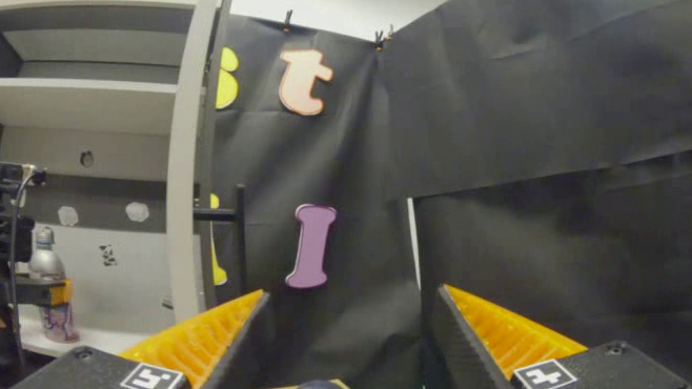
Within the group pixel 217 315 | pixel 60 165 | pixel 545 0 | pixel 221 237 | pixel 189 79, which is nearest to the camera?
pixel 217 315

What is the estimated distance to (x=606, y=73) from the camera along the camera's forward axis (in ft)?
1.66

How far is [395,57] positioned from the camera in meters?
1.12

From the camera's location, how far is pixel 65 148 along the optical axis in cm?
51.1

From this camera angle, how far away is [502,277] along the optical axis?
76.5cm

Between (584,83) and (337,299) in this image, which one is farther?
(337,299)

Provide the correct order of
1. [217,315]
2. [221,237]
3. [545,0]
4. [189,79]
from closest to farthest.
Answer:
[217,315], [189,79], [545,0], [221,237]

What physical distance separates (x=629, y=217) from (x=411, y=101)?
0.77 metres

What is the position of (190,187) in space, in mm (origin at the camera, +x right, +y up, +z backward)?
(-90, 3, -181)

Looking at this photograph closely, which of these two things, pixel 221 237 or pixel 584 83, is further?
pixel 221 237

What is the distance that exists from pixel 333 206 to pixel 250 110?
1.456 ft

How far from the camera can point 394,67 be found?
3.690ft

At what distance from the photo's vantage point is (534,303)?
0.69 meters

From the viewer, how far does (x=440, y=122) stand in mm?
937

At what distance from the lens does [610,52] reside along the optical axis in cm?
48.6

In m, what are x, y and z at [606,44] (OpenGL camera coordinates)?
(0.568, 0.346, -0.492)

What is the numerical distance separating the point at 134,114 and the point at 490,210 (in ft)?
2.73

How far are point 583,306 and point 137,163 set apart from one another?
3.392 feet

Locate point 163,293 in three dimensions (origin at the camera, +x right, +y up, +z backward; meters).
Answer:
(-0.375, -0.244, -0.598)

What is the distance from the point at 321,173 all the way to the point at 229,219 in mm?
865

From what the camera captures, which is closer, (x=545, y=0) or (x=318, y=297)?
(x=545, y=0)

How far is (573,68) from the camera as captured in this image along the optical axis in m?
0.57

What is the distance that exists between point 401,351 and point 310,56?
1291mm
